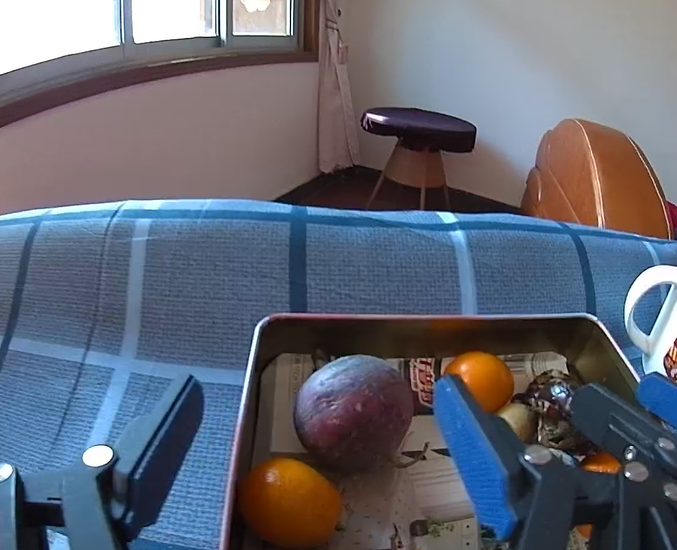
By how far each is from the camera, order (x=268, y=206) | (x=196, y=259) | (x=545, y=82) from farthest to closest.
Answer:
(x=545, y=82) → (x=268, y=206) → (x=196, y=259)

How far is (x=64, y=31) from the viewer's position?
2.509 feet

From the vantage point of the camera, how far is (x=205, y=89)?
52.12 inches

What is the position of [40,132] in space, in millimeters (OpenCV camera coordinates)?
(-861, -427, 777)

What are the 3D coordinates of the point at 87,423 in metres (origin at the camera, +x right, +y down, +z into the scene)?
(-0.134, 0.080, 0.157)

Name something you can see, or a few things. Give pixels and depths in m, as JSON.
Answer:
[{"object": "blue-checked cloth", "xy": [82, 292], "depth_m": 0.207}]

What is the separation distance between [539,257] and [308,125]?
206.3 centimetres

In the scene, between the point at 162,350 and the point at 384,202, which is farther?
the point at 384,202

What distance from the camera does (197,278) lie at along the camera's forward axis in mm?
218

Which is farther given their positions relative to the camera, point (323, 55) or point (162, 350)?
point (323, 55)

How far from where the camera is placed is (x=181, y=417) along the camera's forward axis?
0.284ft

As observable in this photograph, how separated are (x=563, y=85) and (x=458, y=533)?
2.33 metres

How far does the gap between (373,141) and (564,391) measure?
235.4cm

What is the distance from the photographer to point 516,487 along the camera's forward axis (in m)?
0.07

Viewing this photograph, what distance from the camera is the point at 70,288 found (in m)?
0.21

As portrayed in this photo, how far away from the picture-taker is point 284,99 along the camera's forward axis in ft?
5.93

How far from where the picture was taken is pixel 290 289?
0.723ft
